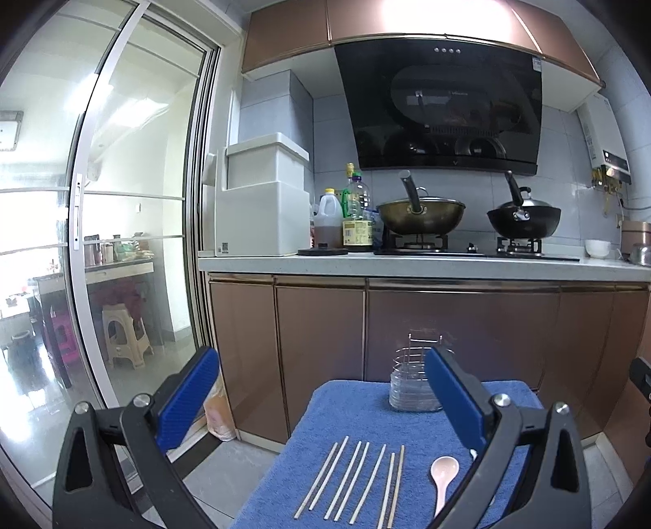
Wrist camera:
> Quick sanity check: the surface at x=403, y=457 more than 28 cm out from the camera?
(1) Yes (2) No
(1)
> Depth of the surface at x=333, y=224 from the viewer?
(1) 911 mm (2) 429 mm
(1)
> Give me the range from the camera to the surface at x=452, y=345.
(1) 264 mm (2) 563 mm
(2)
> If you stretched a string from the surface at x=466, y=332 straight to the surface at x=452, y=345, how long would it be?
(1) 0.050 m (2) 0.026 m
(1)
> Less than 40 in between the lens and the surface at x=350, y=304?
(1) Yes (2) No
(1)
